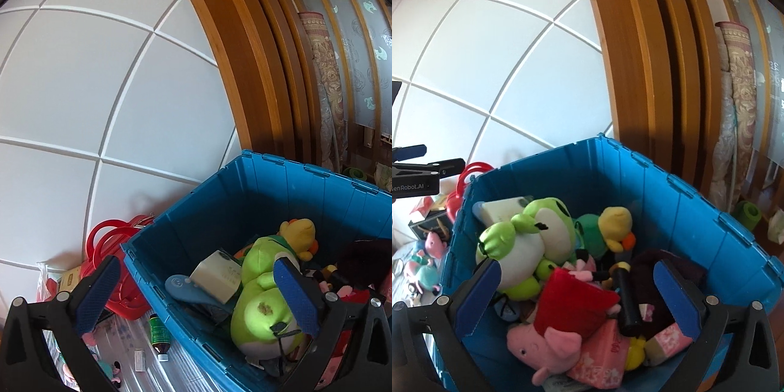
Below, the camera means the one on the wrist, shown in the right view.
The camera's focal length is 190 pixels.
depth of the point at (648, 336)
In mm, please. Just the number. 224
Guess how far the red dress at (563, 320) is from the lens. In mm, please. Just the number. 197
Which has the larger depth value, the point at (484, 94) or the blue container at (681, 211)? point at (484, 94)
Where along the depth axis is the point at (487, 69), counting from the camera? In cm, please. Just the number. 47.3
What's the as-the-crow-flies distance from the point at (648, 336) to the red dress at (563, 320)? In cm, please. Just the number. 14.8
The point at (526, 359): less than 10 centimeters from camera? nope
